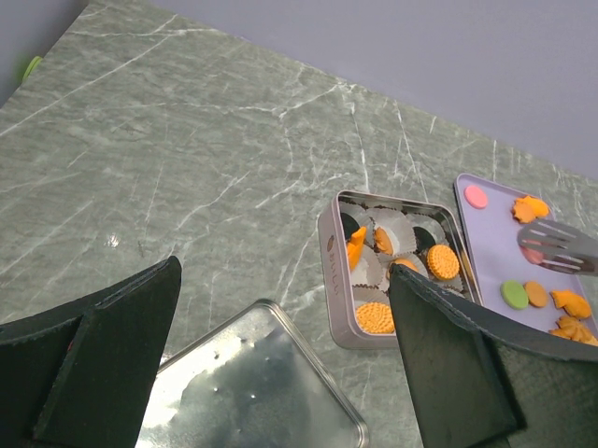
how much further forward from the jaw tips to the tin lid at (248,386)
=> 24 millimeters
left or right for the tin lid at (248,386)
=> Left
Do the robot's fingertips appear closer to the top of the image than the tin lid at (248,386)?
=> Yes
